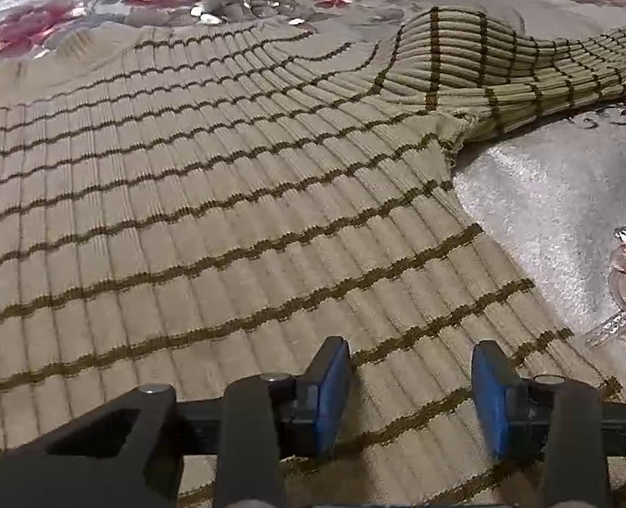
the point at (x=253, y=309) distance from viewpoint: 0.187 m.
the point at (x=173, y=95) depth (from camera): 0.289 m.
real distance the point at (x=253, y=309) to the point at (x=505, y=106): 0.165 m.
